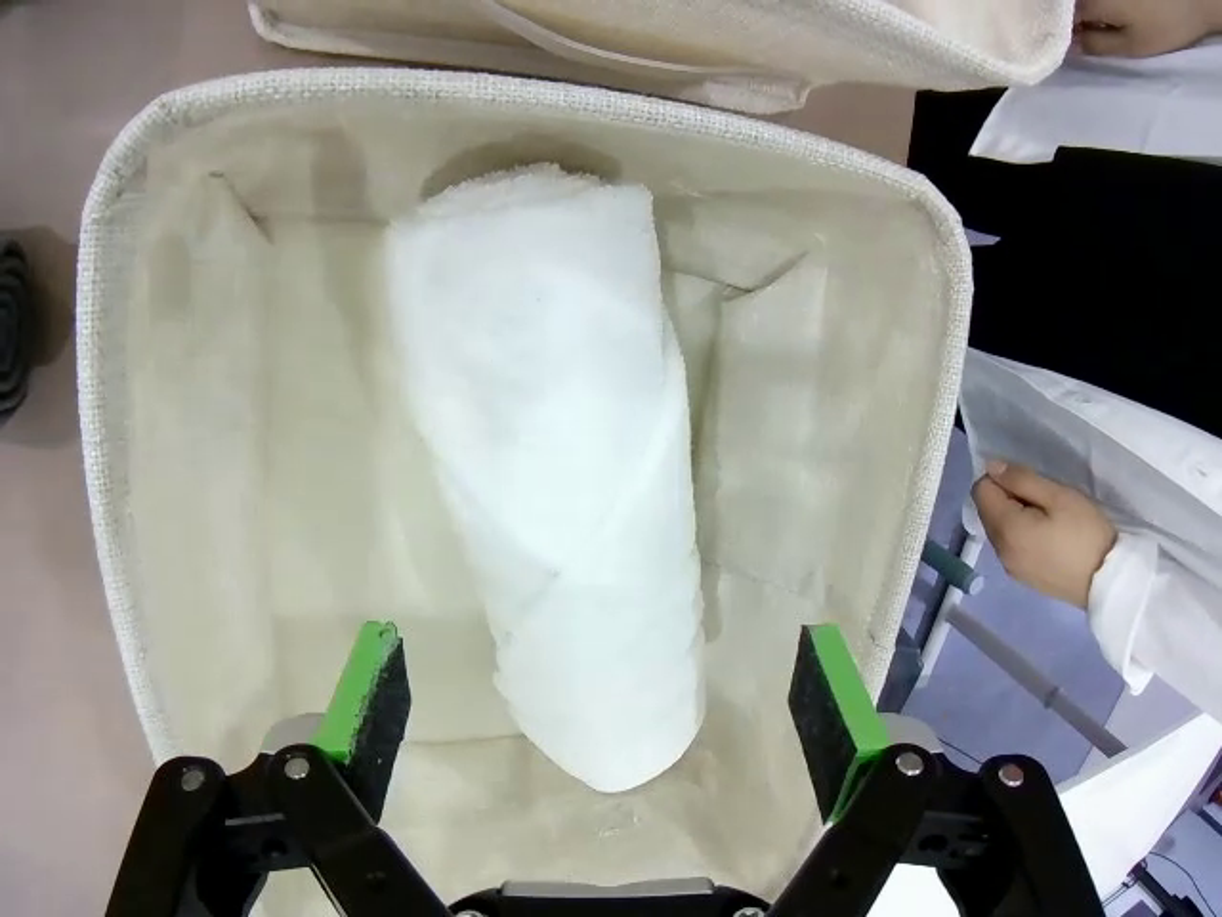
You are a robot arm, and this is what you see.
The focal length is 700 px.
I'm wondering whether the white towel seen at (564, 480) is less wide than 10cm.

yes

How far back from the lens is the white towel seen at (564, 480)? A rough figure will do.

0.20m

